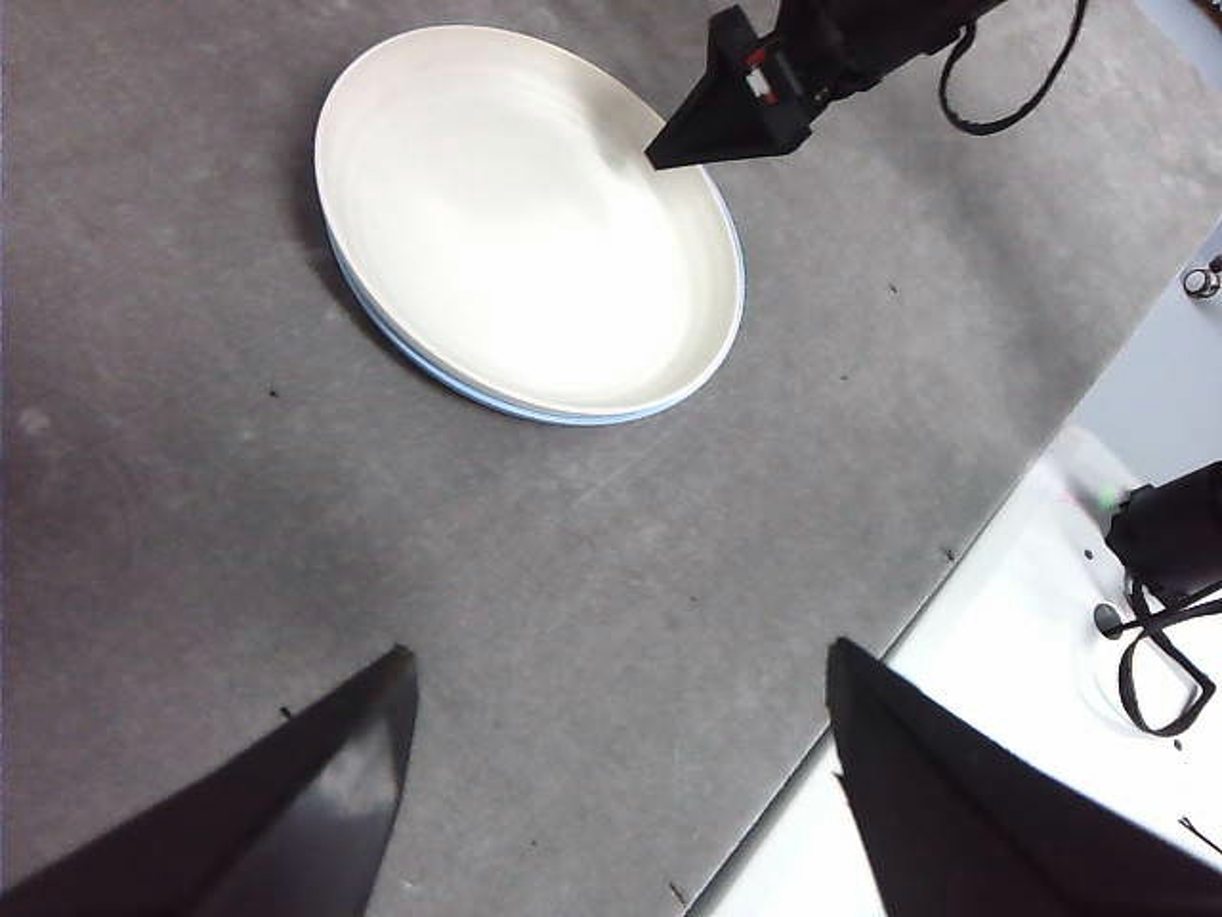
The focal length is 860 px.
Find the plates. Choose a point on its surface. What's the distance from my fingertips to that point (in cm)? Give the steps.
Where the fingertips would meet: pixel (632, 667), depth ≈ 12.3 cm
Plates: pixel (526, 218), depth ≈ 42.0 cm
Forward = object depth - fingertip depth = 42.0 - 12.3 = 29.7 cm
Right of the fingertips ≈ -4.9 cm
Down from the fingertips ≈ -14.6 cm
Distance = √(forward² + right² + down²) = √(29.7² + (-4.9)² + (-14.6)²) = 33.5 cm
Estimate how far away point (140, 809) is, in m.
0.275
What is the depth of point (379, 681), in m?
0.109
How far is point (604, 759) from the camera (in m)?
0.339
